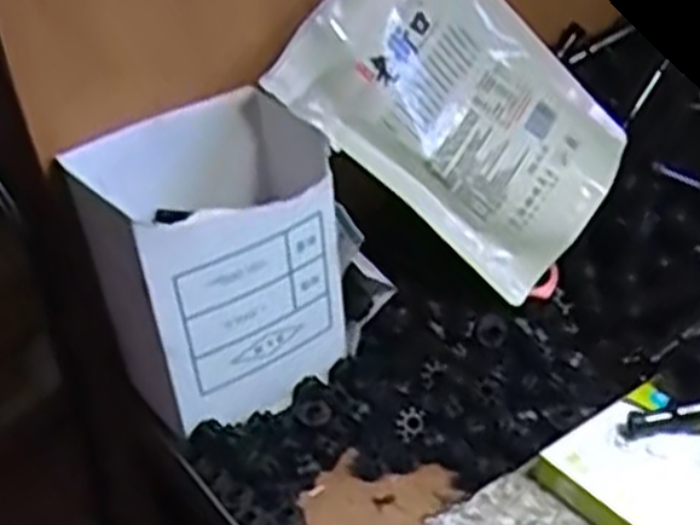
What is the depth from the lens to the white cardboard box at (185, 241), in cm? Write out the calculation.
Edges: (175, 109), (276, 412)
Physical size across the view ≈ 17.7 cm
Size in the image = √((276 − 175)² + (412 − 109)²) = 319 px
Focal length ≈ 970 px
Distance = focal length × physical size ÷ size in the image = 970 × 17.7 ÷ 319 = 53.8 cm
